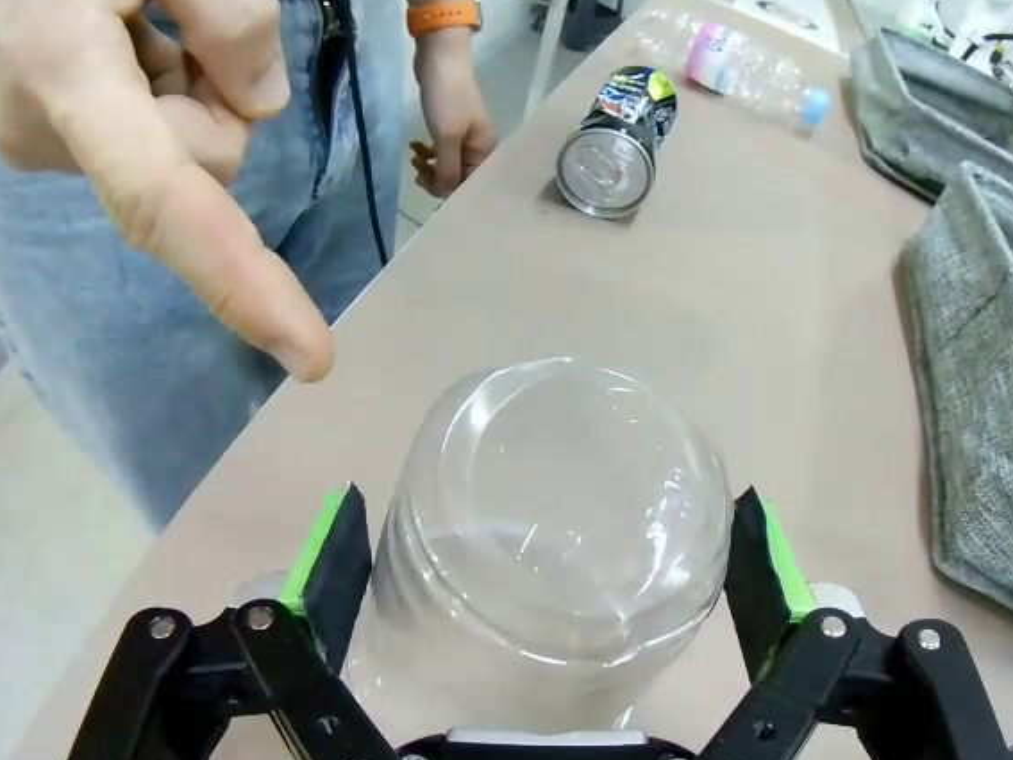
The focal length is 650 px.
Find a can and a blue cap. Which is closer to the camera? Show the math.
Can: pixel (606, 163), depth ≈ 32.4 cm
Blue cap: pixel (817, 106), depth ≈ 46.1 cm
Comparison: 32.4 < 46.1
Closer to the camera: can
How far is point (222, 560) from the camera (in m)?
0.186
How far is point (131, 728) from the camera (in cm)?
6.9
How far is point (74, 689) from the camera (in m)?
0.143
